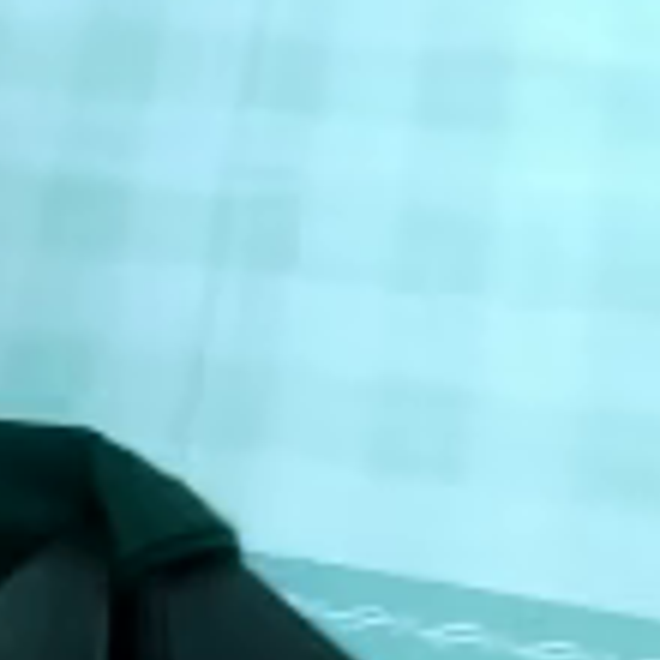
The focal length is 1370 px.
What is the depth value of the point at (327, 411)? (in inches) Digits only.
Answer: 23.0
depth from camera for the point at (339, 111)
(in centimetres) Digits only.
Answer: 63.2
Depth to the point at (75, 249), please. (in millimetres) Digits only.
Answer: 617
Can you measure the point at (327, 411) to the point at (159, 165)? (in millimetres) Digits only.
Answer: 141
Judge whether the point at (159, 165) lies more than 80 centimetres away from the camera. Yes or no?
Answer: no
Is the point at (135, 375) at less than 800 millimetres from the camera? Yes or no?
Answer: yes
